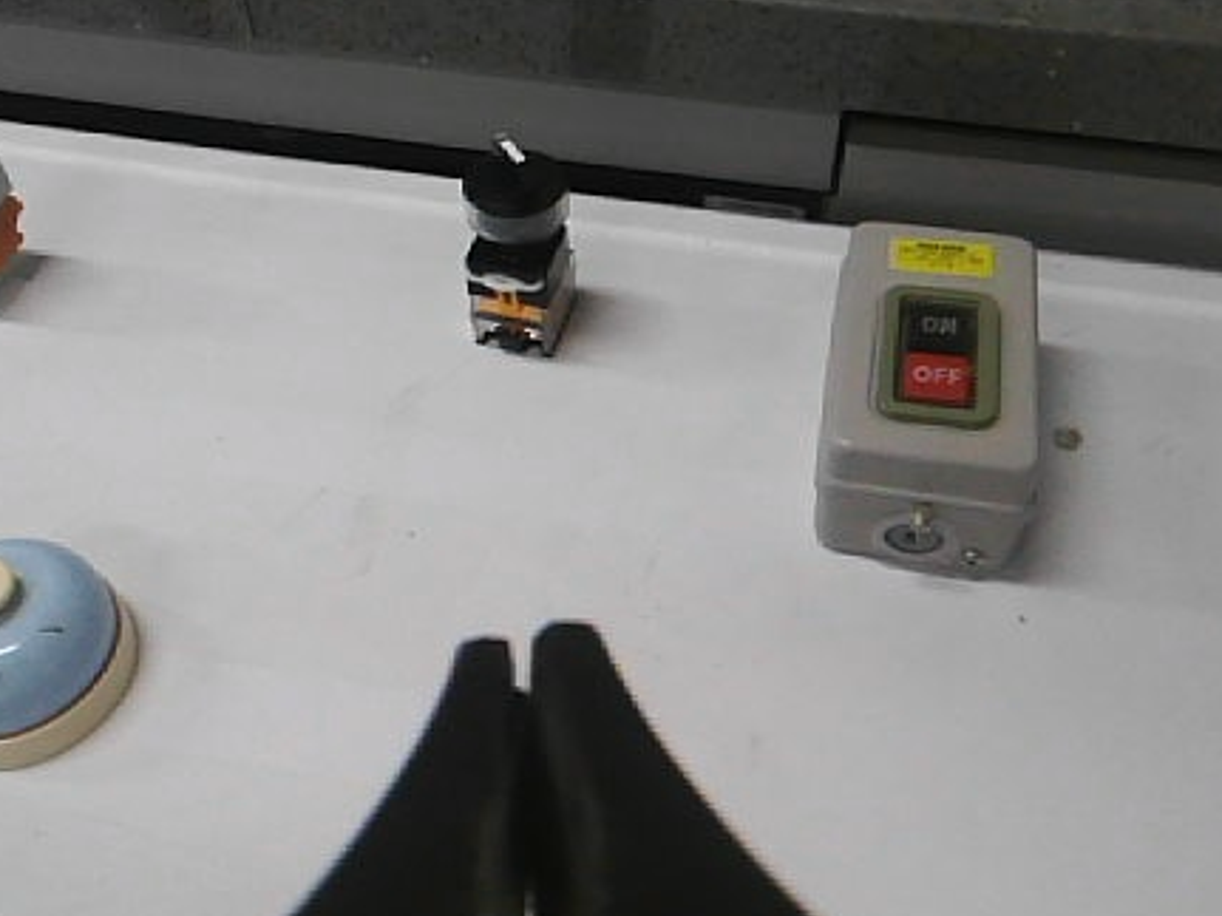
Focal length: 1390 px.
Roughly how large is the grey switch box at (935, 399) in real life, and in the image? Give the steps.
Real span: about 10.7 cm
Endpoints: (917, 566), (954, 230)
Apparent span = sqrt((954 - 917)^2 + (566 - 230)^2) = 338 px
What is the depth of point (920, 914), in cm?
34.6
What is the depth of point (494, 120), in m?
0.54
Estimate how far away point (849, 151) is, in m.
0.51
